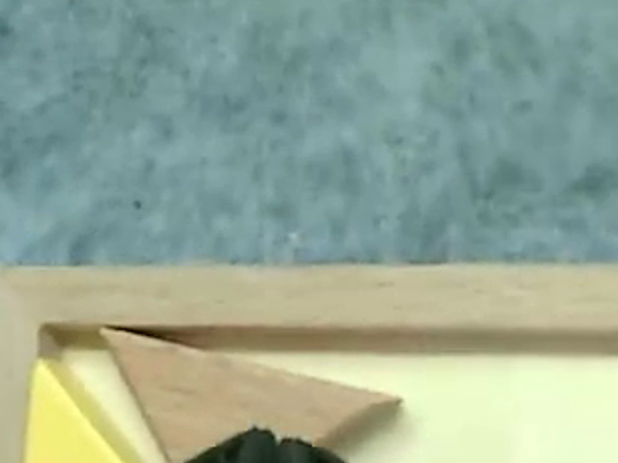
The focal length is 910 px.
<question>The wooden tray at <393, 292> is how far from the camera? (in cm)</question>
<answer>13.4 cm</answer>
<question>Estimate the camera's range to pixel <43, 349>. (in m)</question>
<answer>0.146 m</answer>
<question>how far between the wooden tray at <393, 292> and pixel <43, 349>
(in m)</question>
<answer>0.057 m</answer>
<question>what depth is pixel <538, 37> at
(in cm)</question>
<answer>14.7 cm</answer>
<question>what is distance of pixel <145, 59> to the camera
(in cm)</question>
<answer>16.2 cm</answer>
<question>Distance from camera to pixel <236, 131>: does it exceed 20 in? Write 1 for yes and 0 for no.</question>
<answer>0</answer>
